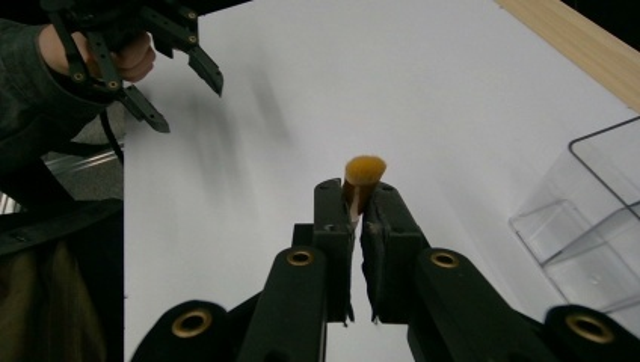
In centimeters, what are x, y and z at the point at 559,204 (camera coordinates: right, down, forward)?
(15.4, 1.5, 21.0)

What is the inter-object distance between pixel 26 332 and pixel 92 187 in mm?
1091

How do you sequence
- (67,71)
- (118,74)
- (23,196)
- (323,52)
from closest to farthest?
(118,74) → (67,71) → (323,52) → (23,196)

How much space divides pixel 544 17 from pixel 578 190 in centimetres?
36.8

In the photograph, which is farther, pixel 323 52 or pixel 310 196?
pixel 323 52

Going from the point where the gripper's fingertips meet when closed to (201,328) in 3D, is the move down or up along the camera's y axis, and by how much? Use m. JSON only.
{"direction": "down", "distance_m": 0.018}

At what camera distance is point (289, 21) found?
476mm

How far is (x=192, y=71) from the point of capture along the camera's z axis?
1.455 ft

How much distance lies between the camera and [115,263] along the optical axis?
0.420m

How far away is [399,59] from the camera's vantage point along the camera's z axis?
39.9 cm

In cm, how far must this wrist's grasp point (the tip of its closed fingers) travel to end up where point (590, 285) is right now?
19.9

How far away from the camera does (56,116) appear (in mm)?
351

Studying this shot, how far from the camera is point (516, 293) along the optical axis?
0.243m

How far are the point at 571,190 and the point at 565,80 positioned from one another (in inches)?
8.58

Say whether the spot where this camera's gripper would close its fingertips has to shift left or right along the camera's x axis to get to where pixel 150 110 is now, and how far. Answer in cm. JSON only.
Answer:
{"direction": "left", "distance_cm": 14.0}

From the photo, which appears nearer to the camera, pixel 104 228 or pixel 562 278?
pixel 562 278

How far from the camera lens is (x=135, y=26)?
0.274 meters

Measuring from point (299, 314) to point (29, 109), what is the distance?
42.1 cm

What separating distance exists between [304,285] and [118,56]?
12.86 inches

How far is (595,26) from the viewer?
0.417 m

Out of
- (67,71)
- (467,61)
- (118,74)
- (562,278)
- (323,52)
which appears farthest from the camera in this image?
(323,52)

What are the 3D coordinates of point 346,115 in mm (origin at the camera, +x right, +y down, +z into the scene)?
(30, -72, 361)

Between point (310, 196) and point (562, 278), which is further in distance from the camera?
point (310, 196)

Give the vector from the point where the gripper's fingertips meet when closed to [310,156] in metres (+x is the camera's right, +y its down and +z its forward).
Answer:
(-0.018, -0.032, 0.226)

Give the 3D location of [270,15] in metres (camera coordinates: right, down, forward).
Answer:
(-0.073, -0.248, 0.490)

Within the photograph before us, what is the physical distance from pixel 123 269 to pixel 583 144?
483 millimetres

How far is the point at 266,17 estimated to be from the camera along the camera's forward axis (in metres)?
0.490
